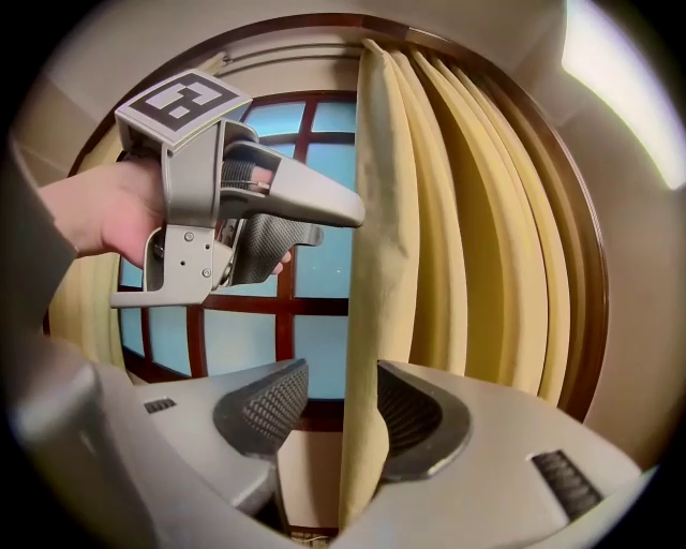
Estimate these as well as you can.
Relative to the camera, the spot at (x=392, y=225) sits at a depth of 21.6cm.
Relative to the camera, the spot at (x=443, y=211) sits at a depth of 21.0cm.
Relative to the camera, the spot at (x=406, y=279) sits at a depth of 20.5cm.
Relative to the camera, the spot at (x=466, y=324) sits at a depth of 18.5cm.
Relative to the camera, the spot at (x=408, y=266) sits at a depth of 20.5cm.
Relative to the camera, the spot at (x=381, y=332) sits at a depth of 20.4cm.
In this image, the depth of the spot at (x=414, y=216) is roughly 20.8cm.
Going straight from the spot at (x=466, y=324) to the spot at (x=414, y=216) covers 16.7cm.
